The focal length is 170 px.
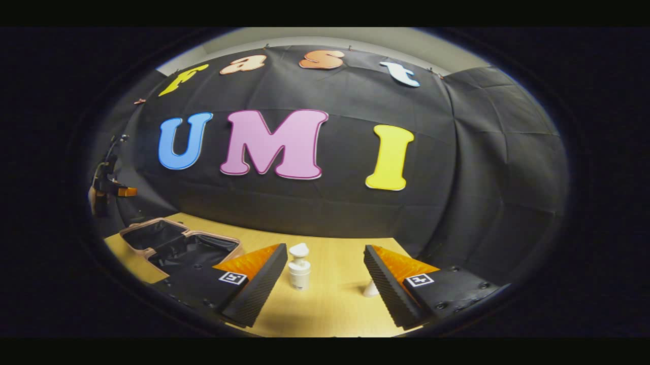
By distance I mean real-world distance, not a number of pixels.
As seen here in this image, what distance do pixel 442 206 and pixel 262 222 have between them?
81.8cm

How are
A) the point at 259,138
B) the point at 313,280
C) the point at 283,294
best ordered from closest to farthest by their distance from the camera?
the point at 283,294 < the point at 313,280 < the point at 259,138

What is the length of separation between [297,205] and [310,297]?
0.358m

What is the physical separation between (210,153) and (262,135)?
9.24 inches

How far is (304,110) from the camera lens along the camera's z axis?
1.681ft

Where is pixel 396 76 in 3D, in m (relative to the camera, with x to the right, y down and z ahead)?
(0.345, -0.615, 0.553)

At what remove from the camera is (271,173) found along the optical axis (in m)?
0.528

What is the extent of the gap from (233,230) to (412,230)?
78.1cm

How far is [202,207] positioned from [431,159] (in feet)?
3.382

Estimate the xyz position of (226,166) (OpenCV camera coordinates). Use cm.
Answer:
(-36.8, -8.7, 51.0)

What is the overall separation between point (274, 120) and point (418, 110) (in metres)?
0.615

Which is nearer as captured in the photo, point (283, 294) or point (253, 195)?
point (283, 294)

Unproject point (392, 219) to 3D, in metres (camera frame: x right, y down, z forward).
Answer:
(0.269, 0.152, 0.609)

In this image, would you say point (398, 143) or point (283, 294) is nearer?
point (283, 294)

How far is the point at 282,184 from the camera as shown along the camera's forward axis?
540 mm

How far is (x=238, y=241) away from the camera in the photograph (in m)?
0.409

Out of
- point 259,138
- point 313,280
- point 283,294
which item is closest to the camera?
point 283,294

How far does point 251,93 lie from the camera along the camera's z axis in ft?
1.634

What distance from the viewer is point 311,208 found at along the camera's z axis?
1.880ft

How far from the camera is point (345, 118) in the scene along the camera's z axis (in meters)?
0.530

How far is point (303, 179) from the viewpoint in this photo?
541 millimetres

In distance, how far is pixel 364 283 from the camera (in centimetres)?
35.7
